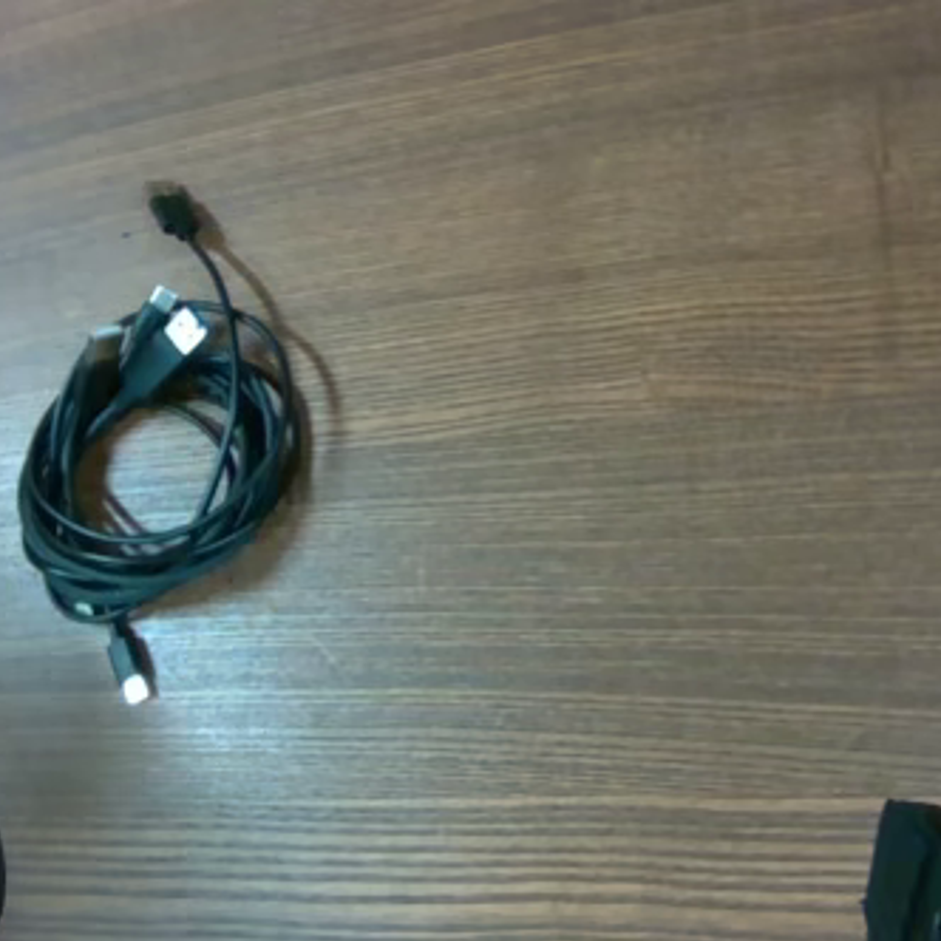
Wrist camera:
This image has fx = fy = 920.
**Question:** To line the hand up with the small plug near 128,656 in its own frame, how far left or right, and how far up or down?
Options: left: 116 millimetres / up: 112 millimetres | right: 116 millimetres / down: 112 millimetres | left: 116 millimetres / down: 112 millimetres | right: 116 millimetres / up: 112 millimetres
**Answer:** left: 116 millimetres / down: 112 millimetres

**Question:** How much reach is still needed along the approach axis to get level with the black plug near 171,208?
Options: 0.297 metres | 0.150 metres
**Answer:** 0.297 metres

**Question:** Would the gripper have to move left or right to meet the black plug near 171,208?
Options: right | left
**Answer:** left

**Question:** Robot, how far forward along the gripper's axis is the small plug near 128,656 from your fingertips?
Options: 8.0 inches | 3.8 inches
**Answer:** 8.0 inches

